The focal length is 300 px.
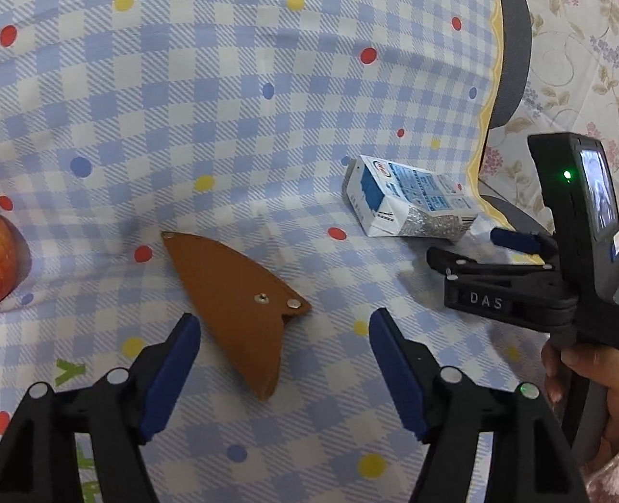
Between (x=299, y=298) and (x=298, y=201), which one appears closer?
(x=299, y=298)

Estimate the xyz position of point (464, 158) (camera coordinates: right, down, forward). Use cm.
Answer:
(19.3, -11.2, 31.6)

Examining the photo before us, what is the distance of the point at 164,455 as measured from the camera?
3.71 inches

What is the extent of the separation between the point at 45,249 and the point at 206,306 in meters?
0.15

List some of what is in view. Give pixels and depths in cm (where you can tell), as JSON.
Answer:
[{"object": "floral floor", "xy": [598, 40]}, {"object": "checked tablecloth", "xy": [189, 88], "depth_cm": 14.1}, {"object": "carton", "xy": [410, 203], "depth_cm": 22.0}, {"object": "brown leather pouch", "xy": [237, 304], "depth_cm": 15.5}]

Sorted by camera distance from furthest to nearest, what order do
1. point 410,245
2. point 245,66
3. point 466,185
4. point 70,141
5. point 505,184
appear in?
1. point 505,184
2. point 466,185
3. point 410,245
4. point 245,66
5. point 70,141

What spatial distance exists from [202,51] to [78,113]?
0.08m

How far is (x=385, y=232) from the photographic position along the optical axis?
235 mm

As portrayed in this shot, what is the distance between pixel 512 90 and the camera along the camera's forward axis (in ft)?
0.93

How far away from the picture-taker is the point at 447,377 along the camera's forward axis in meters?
0.07

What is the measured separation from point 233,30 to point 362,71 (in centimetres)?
10.9

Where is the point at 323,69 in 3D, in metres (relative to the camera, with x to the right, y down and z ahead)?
(0.013, -0.131, 0.185)

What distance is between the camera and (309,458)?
0.11 m

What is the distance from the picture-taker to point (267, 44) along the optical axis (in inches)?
6.02

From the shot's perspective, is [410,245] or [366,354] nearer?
[366,354]

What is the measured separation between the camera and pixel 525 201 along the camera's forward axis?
44.4 centimetres

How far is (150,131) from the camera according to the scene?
5.72 inches

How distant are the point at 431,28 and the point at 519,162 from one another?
35.7cm
